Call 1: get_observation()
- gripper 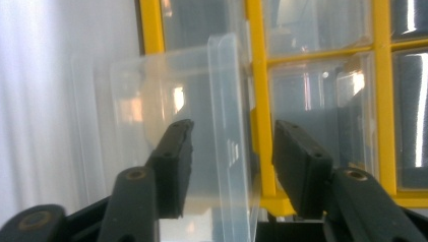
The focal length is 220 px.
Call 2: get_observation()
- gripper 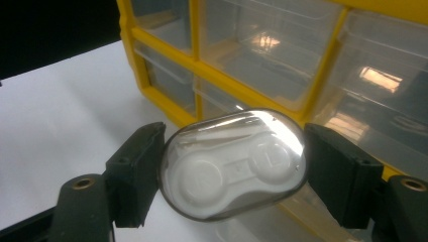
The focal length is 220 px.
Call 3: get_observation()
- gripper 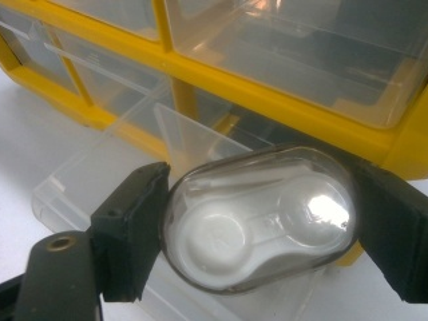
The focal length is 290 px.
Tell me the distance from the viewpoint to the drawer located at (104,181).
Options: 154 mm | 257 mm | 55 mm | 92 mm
257 mm
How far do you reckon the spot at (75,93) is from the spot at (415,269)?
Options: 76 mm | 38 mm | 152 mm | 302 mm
302 mm
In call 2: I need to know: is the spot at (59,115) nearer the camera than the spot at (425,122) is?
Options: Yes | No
No
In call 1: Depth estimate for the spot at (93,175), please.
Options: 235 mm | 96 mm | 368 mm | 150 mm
150 mm
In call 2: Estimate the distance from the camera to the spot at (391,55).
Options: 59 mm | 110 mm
110 mm
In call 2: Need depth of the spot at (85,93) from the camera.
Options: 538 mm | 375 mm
375 mm
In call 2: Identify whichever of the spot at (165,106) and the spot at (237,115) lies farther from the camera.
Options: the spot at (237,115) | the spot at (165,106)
the spot at (165,106)
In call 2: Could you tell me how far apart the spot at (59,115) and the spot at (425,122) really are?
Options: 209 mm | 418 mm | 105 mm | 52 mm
418 mm
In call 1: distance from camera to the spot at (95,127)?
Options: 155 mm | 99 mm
155 mm
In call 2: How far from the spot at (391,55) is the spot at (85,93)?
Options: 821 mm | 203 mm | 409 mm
409 mm
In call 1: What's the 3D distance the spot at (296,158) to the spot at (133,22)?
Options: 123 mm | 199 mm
199 mm
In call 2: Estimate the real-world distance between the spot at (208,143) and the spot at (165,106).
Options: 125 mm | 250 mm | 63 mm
250 mm
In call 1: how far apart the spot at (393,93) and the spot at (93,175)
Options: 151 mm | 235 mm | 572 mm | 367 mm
235 mm
